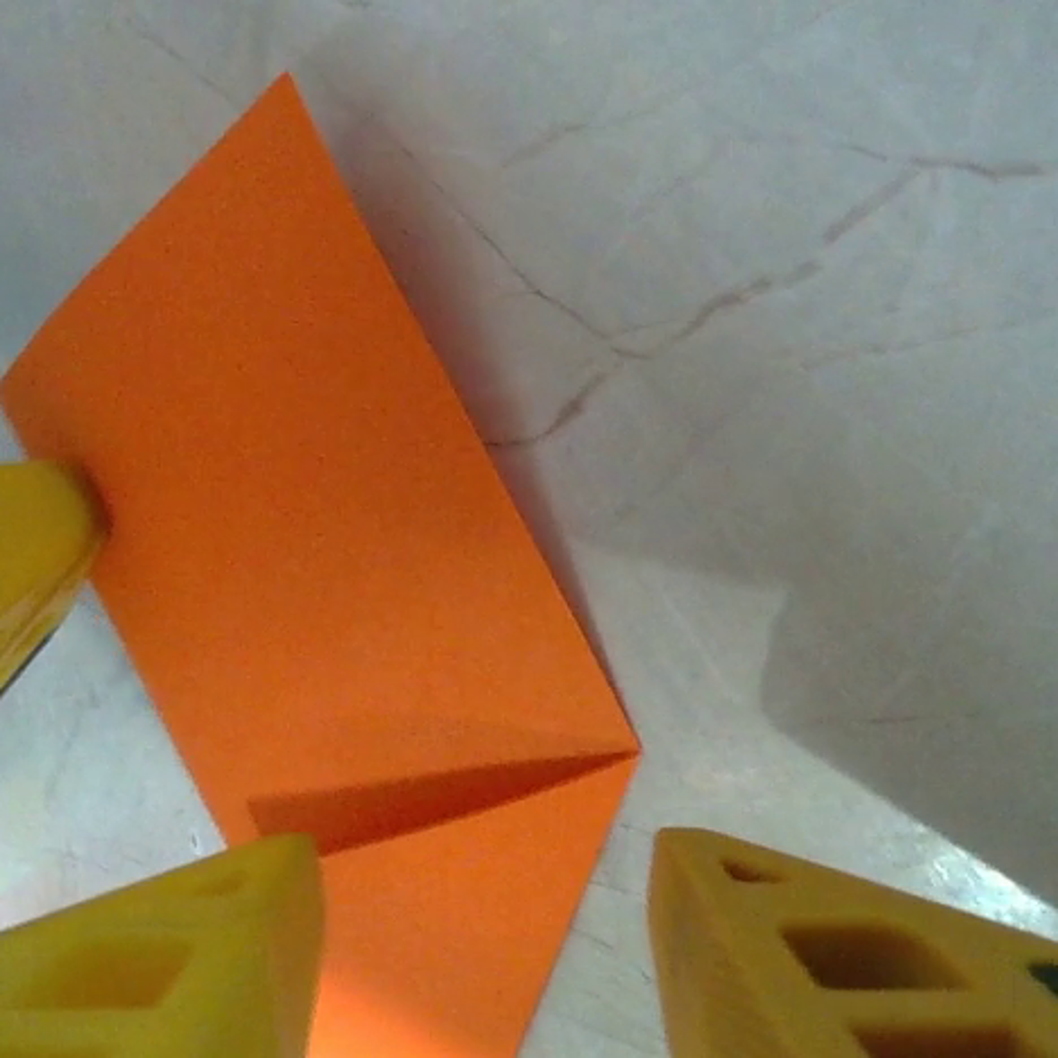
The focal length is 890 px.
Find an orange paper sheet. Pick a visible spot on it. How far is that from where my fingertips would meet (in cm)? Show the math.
Where the fingertips would meet: at (483, 880), depth ≈ 9.3 cm
Orange paper sheet: at (356, 643), depth ≈ 13.8 cm
Ahead = object depth - fingertip depth = 13.8 - 9.3 = 4.5 cm
Right of the fingertips ≈ -1.9 cm
Down from the fingertips ≈ -2.0 cm
Distance = √(ahead² + right² + down²) = √(4.5² + (-1.9)² + (-2.0)²) = 5.3 cm
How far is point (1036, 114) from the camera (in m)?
0.073
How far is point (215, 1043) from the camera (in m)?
0.062
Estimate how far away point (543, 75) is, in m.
0.102
